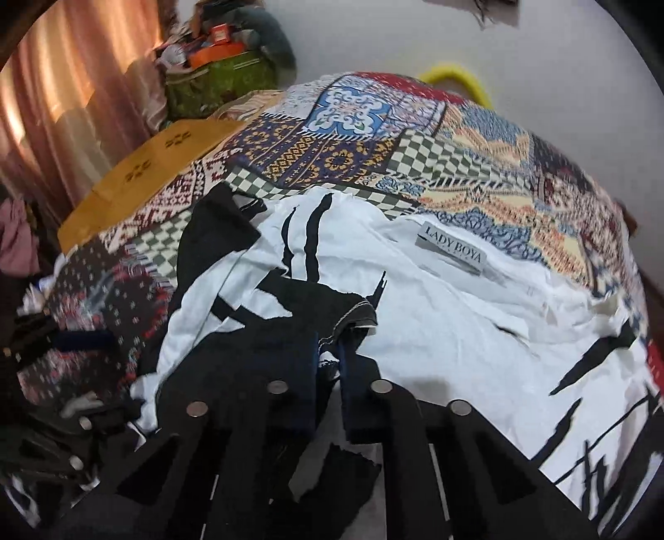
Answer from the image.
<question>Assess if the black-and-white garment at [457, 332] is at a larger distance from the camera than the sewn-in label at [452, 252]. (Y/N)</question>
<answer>N</answer>
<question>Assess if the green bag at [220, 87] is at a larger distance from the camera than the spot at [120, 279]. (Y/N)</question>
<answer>Y</answer>
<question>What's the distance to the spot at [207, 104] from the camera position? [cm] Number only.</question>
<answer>104.1</answer>
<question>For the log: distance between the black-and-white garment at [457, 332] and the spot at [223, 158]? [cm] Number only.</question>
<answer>37.4</answer>
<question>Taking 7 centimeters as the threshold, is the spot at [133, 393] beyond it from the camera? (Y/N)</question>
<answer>Y</answer>
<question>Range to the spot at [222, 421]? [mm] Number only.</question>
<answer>61</answer>
